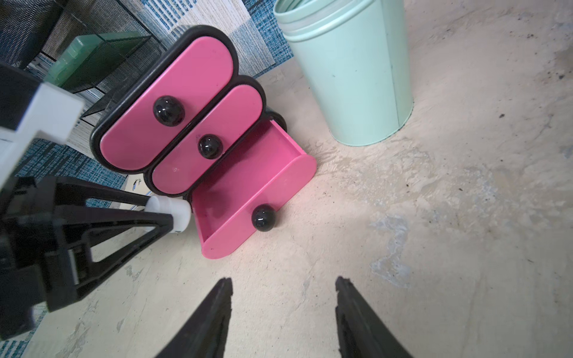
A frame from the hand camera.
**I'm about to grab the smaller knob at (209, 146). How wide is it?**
~3.0 cm

